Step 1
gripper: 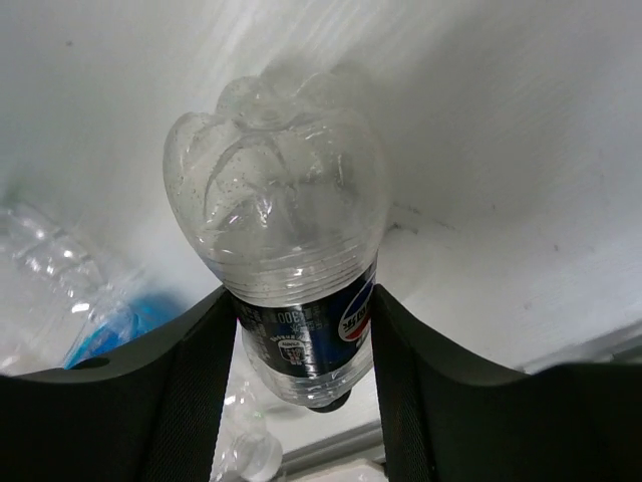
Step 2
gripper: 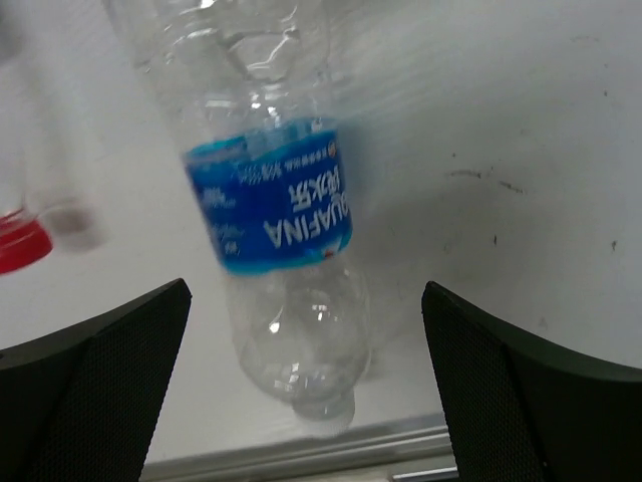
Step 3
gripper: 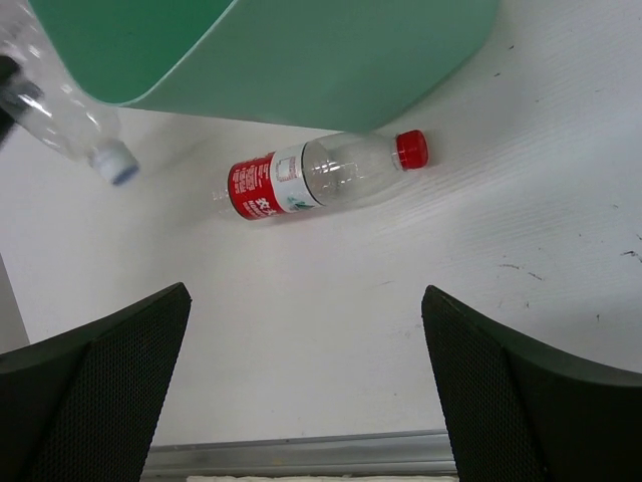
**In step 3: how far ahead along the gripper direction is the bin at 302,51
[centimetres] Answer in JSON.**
{"answer_cm": 10.2}

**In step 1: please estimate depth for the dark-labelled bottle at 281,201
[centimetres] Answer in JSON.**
{"answer_cm": 11.9}

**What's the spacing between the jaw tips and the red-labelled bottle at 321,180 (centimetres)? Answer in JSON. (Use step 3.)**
{"answer_cm": 23.2}

